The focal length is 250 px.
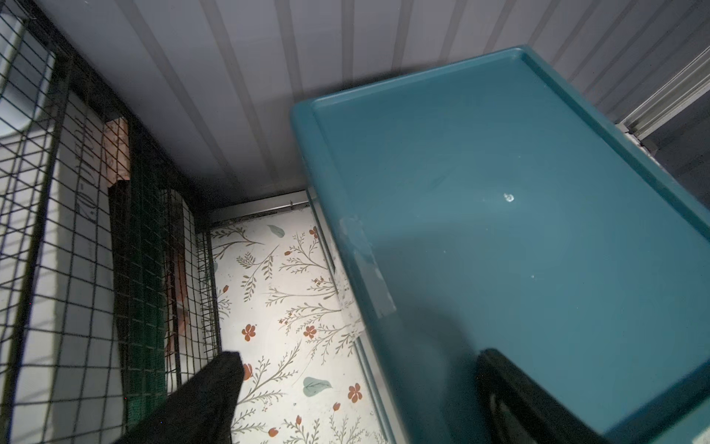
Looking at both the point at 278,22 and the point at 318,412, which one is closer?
the point at 278,22

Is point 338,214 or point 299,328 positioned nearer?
point 338,214

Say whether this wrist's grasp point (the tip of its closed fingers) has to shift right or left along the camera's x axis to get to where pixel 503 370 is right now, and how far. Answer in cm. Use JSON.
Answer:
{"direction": "right", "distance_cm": 4.8}

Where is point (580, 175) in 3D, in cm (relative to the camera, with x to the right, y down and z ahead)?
(12.5, -2.3, 13.7)

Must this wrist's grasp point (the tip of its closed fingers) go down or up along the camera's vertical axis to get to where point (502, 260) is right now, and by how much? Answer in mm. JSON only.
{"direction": "up", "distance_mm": 34}

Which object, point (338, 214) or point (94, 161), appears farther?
point (94, 161)

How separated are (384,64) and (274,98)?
127 millimetres

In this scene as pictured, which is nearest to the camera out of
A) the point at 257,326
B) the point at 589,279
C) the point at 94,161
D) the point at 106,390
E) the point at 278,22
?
the point at 589,279

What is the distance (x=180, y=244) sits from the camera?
0.284 meters

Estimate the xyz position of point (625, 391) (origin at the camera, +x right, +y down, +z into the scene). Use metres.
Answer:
(0.102, 0.060, 0.093)

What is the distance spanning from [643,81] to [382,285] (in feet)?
1.999

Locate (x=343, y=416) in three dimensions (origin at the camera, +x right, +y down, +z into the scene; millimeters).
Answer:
(-12, 198, 270)

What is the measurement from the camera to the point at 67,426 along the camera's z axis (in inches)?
4.36

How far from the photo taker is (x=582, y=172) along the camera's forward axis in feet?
0.452

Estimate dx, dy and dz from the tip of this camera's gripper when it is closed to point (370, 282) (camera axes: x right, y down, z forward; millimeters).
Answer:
(7, -26, 12)

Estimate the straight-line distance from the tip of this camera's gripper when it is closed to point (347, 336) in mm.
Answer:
224

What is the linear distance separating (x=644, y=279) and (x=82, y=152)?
0.330 m

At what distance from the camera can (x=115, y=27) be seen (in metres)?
0.194

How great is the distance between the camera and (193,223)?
1.104 ft

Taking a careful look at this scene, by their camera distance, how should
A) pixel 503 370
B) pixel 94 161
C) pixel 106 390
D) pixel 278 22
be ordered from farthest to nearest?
1. pixel 278 22
2. pixel 94 161
3. pixel 106 390
4. pixel 503 370

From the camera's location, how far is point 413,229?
0.119m

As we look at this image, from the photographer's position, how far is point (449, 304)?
0.343 feet

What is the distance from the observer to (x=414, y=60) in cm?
28.2

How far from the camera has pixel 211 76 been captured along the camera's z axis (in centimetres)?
24.1

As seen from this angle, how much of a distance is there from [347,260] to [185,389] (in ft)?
0.224

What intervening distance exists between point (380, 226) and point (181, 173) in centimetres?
32.5

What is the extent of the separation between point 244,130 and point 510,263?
30.2 cm
